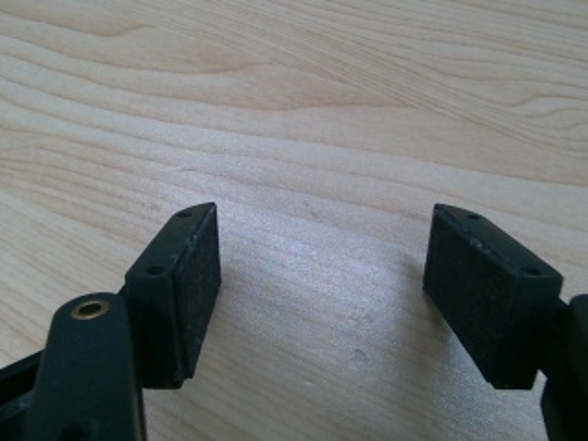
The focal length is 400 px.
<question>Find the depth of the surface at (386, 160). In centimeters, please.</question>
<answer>12.6 centimeters from the camera.</answer>
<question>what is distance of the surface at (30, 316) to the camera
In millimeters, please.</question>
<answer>Somewhere near 101 millimeters.</answer>
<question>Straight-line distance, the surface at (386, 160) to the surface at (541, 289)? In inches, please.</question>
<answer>That's roughly 2.8 inches.</answer>
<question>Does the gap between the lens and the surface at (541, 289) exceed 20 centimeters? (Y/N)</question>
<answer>N</answer>
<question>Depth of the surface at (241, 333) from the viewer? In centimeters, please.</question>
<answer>Around 9.9 centimeters.</answer>
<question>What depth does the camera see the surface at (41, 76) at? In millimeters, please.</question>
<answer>It's about 144 millimeters away.</answer>
